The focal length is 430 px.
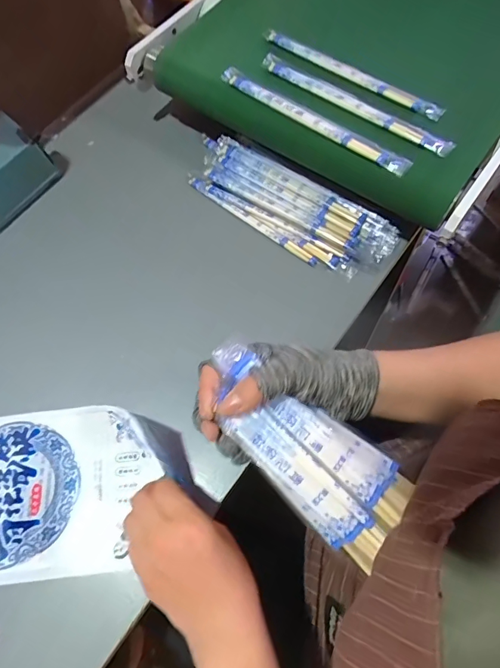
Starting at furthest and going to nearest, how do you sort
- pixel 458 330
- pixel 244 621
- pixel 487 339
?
pixel 458 330 → pixel 487 339 → pixel 244 621

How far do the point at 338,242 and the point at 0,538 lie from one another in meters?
0.43

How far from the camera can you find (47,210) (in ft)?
1.80

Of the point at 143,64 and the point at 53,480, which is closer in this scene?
the point at 53,480

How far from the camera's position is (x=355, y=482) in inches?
12.53

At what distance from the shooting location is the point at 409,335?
3.448 feet

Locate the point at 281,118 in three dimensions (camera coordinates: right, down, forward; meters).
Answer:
(0.033, -0.224, 0.444)

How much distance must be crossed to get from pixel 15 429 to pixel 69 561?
0.446ft

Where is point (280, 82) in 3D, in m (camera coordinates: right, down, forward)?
(0.034, -0.275, 0.467)

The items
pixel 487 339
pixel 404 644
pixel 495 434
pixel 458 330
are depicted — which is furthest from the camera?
pixel 458 330

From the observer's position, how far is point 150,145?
0.55 m

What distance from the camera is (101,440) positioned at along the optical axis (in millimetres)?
416

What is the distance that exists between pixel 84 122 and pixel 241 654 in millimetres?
632

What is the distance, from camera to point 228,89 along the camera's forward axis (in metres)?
0.46

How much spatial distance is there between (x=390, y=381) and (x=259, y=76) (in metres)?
0.37

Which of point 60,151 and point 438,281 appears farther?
point 438,281

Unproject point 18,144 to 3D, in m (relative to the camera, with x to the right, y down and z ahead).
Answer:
(-0.264, -0.216, 0.485)

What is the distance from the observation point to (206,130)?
56.7 cm

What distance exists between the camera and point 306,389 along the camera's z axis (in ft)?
1.02

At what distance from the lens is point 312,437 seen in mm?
318

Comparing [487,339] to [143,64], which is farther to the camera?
[143,64]

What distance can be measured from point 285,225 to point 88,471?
0.33 m

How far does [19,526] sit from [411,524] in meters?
0.33
